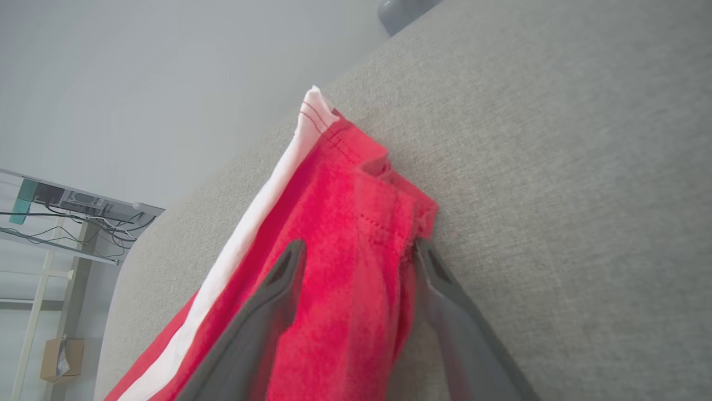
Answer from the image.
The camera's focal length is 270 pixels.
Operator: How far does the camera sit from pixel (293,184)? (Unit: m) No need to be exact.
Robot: It's about 0.17 m away.
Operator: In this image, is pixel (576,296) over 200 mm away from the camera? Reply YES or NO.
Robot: NO
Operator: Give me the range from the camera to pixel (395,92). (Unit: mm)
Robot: Its depth is about 183 mm.
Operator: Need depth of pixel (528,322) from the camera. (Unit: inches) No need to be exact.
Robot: About 4 in from the camera.
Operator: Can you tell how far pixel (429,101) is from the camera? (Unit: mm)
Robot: The depth is 164 mm.
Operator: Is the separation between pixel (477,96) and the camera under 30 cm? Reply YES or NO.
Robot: YES
